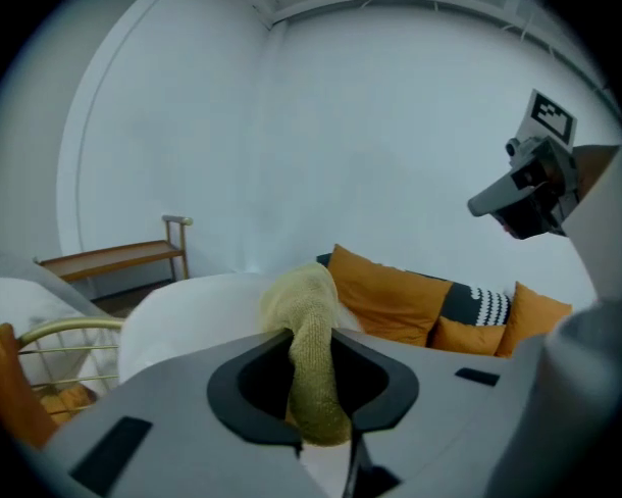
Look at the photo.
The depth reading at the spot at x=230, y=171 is 940 mm.
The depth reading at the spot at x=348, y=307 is 597 mm.
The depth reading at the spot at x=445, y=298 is 512 mm.
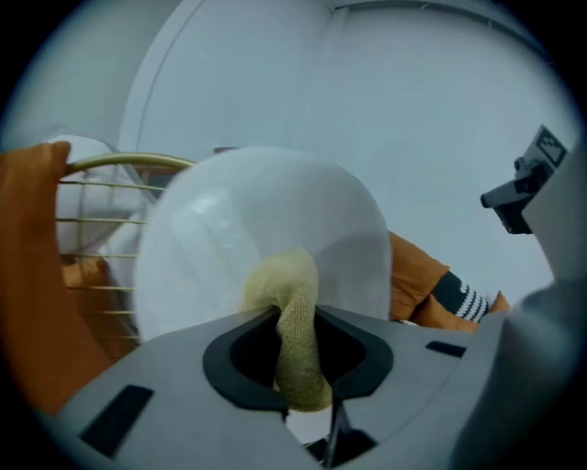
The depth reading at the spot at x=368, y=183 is 731 mm.
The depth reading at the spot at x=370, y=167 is 710 mm.
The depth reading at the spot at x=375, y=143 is 664 mm.
